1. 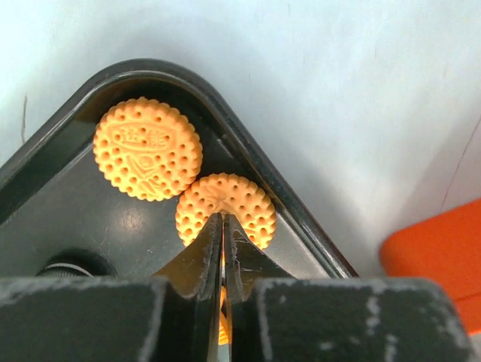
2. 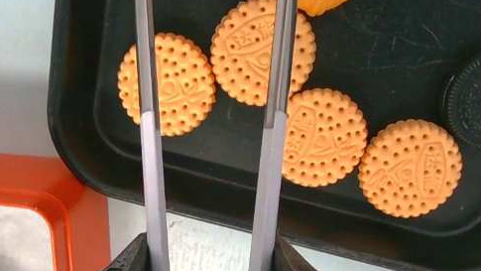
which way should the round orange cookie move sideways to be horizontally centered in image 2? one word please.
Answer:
Left.
